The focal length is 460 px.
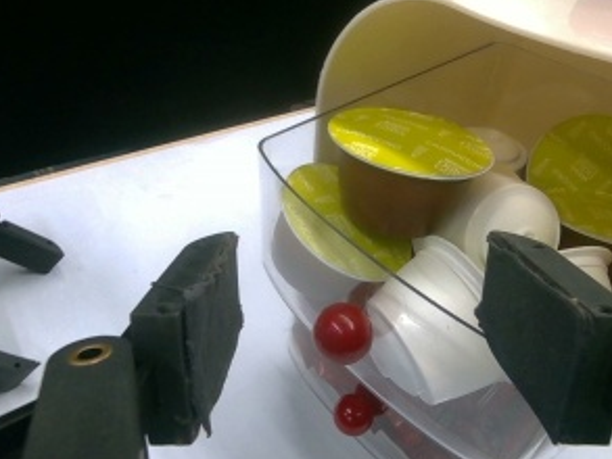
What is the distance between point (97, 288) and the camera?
0.30 meters

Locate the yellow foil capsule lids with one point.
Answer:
[410,142]

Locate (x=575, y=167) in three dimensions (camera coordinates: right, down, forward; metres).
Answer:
(0.131, -0.030, 0.216)

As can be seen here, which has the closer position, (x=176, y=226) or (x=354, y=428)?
(x=354, y=428)

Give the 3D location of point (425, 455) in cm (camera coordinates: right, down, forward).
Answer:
(5.2, 9.9, 19.6)

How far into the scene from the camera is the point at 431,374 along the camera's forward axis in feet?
0.45

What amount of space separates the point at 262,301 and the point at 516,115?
0.20m

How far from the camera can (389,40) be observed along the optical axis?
16.2 centimetres

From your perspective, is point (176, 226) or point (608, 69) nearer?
point (608, 69)

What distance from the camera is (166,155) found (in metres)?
0.43

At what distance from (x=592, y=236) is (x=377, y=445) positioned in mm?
135

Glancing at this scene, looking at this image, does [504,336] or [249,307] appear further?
[249,307]

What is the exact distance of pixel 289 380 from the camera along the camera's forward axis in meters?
0.27

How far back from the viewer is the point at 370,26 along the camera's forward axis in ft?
0.47

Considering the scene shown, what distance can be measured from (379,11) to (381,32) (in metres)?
0.02

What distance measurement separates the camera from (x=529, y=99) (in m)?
0.25

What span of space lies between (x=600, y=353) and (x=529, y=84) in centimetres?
22.6

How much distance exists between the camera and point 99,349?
2.58 inches
